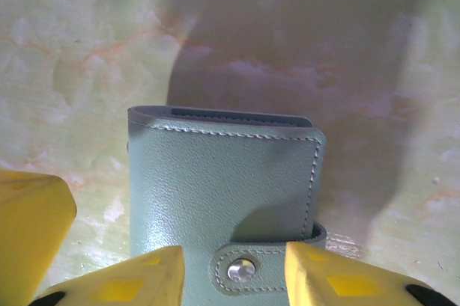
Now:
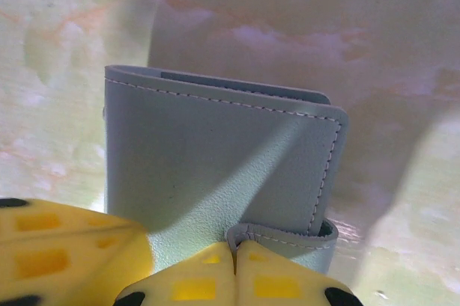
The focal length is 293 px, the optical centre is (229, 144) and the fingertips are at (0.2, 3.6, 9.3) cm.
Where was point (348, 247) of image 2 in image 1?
[334, 245]
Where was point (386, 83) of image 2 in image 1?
[353, 107]
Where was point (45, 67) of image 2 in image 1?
[70, 91]
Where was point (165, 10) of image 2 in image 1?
[173, 46]
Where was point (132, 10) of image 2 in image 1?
[146, 46]
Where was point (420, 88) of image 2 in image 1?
[380, 111]
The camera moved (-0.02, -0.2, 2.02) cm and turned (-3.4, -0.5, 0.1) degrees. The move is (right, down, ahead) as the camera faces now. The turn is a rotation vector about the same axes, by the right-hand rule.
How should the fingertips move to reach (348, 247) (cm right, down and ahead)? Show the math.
Same point in image 1: (334, 245)
Lens distortion: small
Without the rotation = (334, 245) rotated by (3.4, 0.5, -0.1) degrees = (335, 226)
Disparity in y = 226 - 247 = -21 px
Pixels from centre = 226 - 144 = 82 px
Depth = (focal length · move down - pixels from centre · move ahead) / disparity = (293 · (-0.2) - 82 · 2.02) / (-21) = (-58.6 - 165.64) / (-21) = -224.24 / (-21) = 10.7 cm
Right of the camera = (x - centre x) · depth / focal length = (348 - 229) · 10.7 / 293 = 4.3 cm
Down from the camera = (y - centre y) · depth / focal length = (247 - 144) · 10.7 / 293 = 3.8 cm
From the fingertips = (right, down, depth) - fingertips = (4.3, 3.8, 10.7) - (0.2, 3.6, 9.3) = (4.1, 0.2, 1.4) cm
If I closed now, would that point be between the fingertips? maybe
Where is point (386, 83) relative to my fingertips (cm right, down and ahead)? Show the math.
Same point in image 1: (353, 107)
Lens distortion: small
Without the rotation = (353, 107) rotated by (3.4, 0.5, -0.1) degrees = (357, 89)
Disparity in x = 357 - 386 = -29 px
Pixels from centre = 357 - 229 = 128 px
Depth = (focal length · move right - pixels from centre · move ahead) / disparity = (293 · (-0.02) - 128 · 2.02) / (-29) = (-5.86 - 258.56) / (-29) = -264.42 / (-29) = 9.1 cm
Right of the camera = (x - centre x) · depth / focal length = (386 - 229) · 9.1 / 293 = 4.9 cm
Down from the camera = (y - centre y) · depth / focal length = (83 - 144) · 9.1 / 293 = -1.9 cm
From the fingertips = (right, down, depth) - fingertips = (4.9, -1.9, 9.1) - (0.2, 3.6, 9.3) = (4.7, -5.5, -0.2) cm
If I closed now, would that point be between the fingertips? no
